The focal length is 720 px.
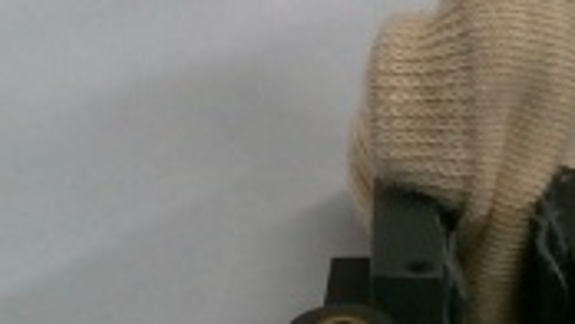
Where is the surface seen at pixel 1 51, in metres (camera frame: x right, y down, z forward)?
(-0.050, -0.019, 0.140)

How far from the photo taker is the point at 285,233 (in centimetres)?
13.7

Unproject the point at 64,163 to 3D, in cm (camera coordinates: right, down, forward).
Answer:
(-3.7, 0.1, 13.2)

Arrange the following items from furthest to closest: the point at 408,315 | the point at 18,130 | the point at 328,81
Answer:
the point at 328,81 > the point at 18,130 > the point at 408,315

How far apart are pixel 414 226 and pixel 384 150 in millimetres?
13

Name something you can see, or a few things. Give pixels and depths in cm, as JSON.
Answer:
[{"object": "sock", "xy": [484, 147], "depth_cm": 9.2}]

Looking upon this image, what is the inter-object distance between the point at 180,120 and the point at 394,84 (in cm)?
5.9

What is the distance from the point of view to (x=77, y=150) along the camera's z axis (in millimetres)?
134

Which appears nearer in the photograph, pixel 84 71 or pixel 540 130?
pixel 540 130

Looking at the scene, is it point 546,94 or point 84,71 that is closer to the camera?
point 546,94

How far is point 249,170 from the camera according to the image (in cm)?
14.1

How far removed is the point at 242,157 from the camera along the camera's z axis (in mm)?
143

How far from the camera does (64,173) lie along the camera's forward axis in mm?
131

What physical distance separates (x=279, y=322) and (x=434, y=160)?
4.8 cm

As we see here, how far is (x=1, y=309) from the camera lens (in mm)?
116

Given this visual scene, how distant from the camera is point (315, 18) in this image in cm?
16.7

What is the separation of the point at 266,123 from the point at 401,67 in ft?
0.186

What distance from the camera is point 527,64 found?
0.090m
